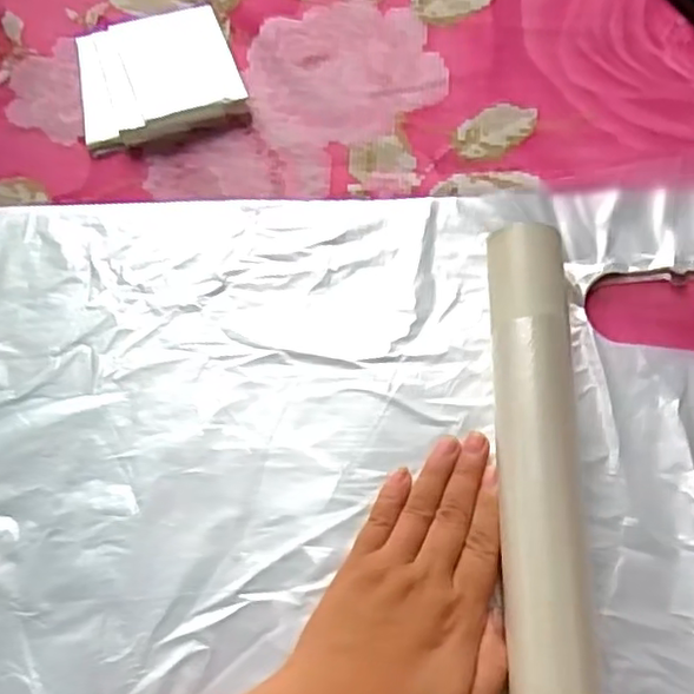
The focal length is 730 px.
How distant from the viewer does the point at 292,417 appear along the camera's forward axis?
14.82 inches

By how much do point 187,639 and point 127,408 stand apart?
4.84 inches

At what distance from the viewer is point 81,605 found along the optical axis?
347 mm

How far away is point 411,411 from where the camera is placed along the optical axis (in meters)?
0.372

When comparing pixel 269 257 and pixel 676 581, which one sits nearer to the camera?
pixel 676 581

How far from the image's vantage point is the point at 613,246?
398 mm

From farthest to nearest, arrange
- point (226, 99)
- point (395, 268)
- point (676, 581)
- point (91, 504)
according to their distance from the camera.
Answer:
point (226, 99)
point (395, 268)
point (91, 504)
point (676, 581)

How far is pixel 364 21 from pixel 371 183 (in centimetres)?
12.0

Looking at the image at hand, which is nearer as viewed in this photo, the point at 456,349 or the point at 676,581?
the point at 676,581

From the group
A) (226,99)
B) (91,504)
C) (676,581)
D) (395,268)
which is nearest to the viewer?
(676,581)

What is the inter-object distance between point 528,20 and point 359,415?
28.1 centimetres

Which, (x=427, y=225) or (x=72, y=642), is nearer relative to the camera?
(x=72, y=642)

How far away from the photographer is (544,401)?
339 millimetres

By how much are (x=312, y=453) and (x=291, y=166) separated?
0.581ft

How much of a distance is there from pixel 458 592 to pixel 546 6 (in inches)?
14.53

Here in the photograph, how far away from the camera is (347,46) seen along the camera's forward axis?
1.563ft

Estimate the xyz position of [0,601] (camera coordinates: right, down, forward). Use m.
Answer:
(-0.164, 0.122, 0.350)

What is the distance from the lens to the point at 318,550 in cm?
34.4

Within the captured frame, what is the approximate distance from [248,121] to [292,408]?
0.188 metres

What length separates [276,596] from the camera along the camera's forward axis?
13.47 inches

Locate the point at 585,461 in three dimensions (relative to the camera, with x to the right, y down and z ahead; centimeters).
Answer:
(11.7, 5.6, 35.0)

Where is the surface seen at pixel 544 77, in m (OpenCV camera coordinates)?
(0.121, -0.162, 0.452)

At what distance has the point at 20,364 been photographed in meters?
0.400
